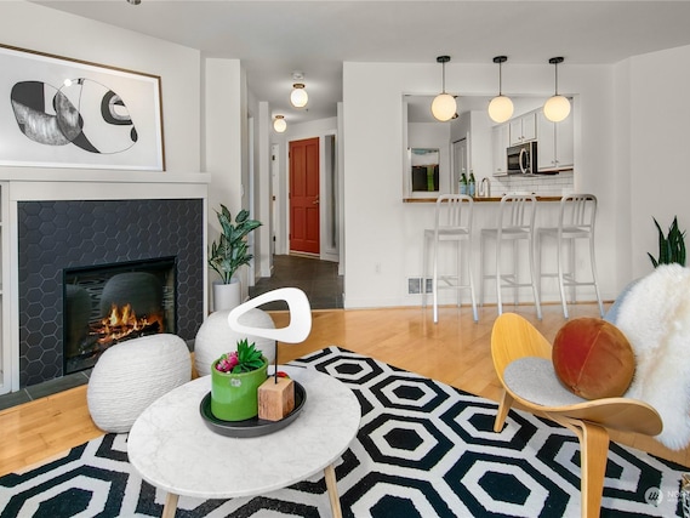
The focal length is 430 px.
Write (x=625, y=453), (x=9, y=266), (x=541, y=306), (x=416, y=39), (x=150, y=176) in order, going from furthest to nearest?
(x=541, y=306), (x=416, y=39), (x=150, y=176), (x=9, y=266), (x=625, y=453)

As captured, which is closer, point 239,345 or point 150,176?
point 239,345

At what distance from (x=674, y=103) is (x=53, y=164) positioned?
16.2ft

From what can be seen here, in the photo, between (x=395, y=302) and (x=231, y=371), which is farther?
(x=395, y=302)

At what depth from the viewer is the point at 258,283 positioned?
17.0 feet

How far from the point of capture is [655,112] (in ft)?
12.6

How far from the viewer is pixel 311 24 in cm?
315

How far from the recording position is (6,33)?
255 centimetres

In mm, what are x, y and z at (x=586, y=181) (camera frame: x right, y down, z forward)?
(2365, -761, 4153)

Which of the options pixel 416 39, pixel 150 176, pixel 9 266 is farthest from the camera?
pixel 416 39

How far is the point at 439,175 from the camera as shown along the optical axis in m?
7.23

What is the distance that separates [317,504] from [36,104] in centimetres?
280

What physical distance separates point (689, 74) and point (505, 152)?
247cm

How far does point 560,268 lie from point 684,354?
2.71m

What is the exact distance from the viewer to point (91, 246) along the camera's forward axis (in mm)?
2603

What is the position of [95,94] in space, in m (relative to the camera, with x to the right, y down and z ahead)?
(-1.71, -1.13, 2.91)

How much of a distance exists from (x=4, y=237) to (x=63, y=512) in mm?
1568

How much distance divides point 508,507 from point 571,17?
326 centimetres

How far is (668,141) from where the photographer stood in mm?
3788

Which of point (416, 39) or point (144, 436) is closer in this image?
point (144, 436)

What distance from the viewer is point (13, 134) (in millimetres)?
2530

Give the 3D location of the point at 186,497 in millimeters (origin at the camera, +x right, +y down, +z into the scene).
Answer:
(-524, 789, 1406)

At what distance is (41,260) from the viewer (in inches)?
93.7
